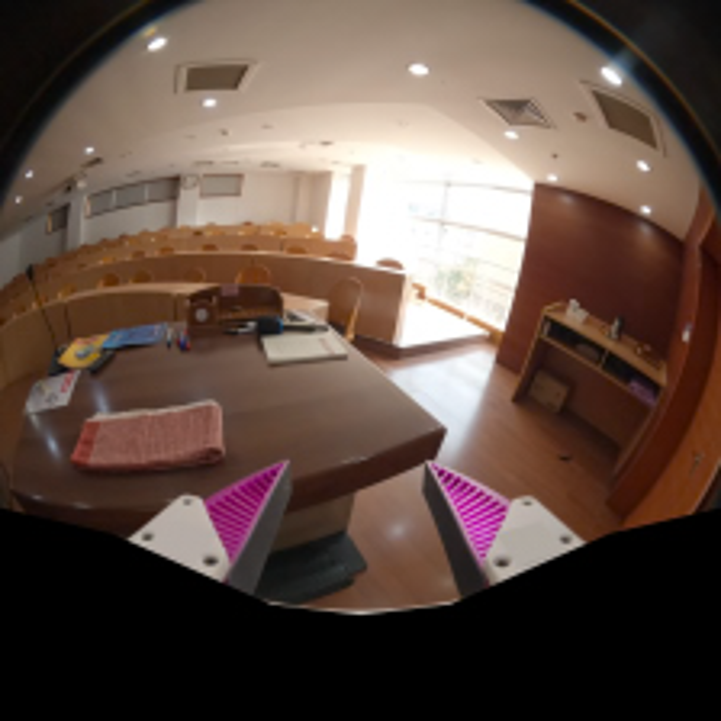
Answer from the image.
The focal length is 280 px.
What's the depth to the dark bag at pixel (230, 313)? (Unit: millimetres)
~1025 millimetres
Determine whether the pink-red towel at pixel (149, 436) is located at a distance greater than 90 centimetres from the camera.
no
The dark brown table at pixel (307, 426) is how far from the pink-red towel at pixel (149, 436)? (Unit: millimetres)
~350 millimetres
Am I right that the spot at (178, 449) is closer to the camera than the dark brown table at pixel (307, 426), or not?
yes
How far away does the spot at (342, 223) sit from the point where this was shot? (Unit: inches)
~255.6 inches
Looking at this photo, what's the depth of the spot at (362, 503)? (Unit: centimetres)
~146.6 centimetres
